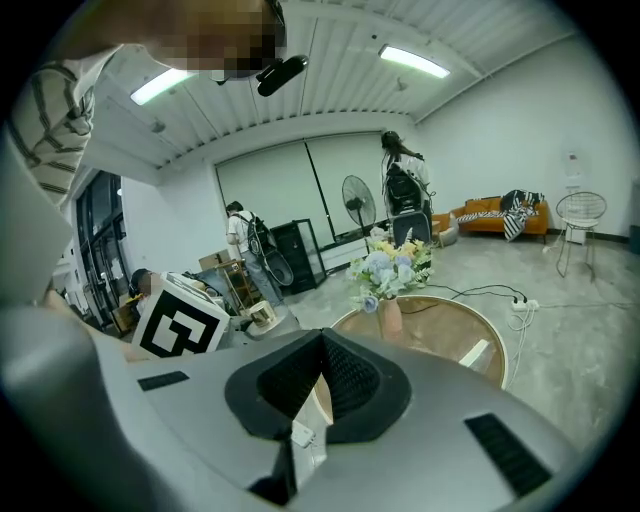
Distance of the surface at (x=298, y=262) from the lens?
2.25 m
Distance of the surface at (x=332, y=295) from the lens?
1.88 m
Distance of the surface at (x=307, y=156) from the lens?
2.55 m
Distance of the surface at (x=448, y=257) from the lens?
1.77 m
Distance of the surface at (x=323, y=210) from the lens?
2.75 m
